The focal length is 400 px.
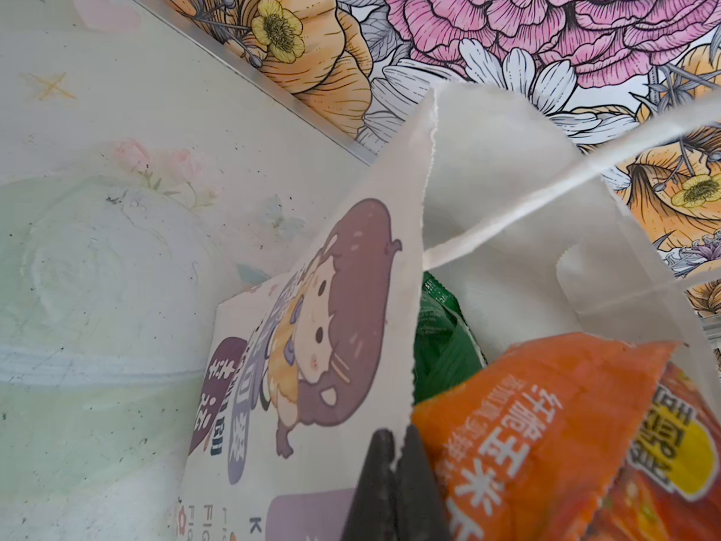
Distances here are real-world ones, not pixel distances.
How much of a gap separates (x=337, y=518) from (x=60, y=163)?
31.3cm

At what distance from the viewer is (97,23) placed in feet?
1.142

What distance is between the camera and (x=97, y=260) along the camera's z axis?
0.298m

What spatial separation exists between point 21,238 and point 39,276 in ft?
0.086

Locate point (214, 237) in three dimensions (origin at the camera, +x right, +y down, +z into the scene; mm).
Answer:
(-121, -28, 349)

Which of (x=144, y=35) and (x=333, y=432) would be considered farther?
(x=144, y=35)

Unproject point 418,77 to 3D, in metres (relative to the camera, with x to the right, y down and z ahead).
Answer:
(0.065, -0.200, 0.419)

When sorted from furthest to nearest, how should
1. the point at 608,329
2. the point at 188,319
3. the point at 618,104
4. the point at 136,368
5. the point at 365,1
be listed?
the point at 618,104
the point at 365,1
the point at 188,319
the point at 136,368
the point at 608,329

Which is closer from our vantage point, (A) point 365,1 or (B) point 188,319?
(B) point 188,319

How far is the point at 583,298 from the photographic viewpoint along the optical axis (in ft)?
0.705

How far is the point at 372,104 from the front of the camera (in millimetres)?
461

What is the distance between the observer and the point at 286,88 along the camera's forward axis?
0.470 metres

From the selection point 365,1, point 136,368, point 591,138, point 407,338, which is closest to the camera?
point 407,338

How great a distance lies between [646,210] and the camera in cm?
50.5

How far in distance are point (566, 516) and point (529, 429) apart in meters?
0.015

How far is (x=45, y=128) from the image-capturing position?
30.3 cm

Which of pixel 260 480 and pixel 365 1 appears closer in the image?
pixel 260 480

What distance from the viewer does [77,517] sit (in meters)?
0.257

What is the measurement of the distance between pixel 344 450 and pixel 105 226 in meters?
0.277

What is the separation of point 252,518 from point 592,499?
126 millimetres

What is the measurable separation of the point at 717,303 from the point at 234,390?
0.809 metres

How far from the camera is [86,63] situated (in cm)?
33.3

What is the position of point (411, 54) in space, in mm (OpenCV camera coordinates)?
(54, -214, 398)
